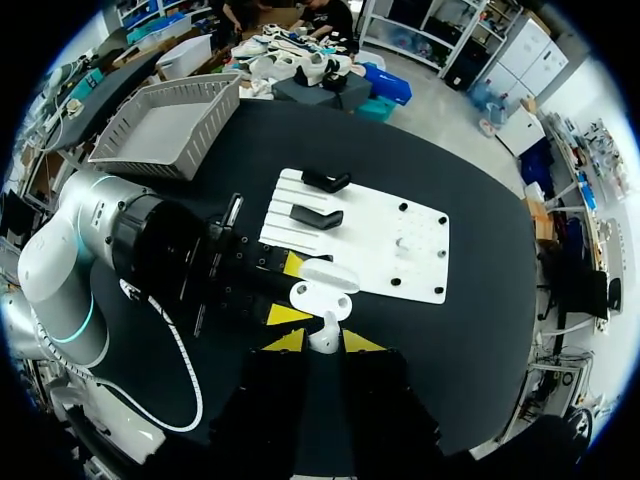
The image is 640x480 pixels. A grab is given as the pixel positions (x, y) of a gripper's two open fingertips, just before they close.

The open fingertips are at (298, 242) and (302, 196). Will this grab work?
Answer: Yes

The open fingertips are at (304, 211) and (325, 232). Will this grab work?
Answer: No

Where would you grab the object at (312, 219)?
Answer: [[311, 236], [317, 208]]

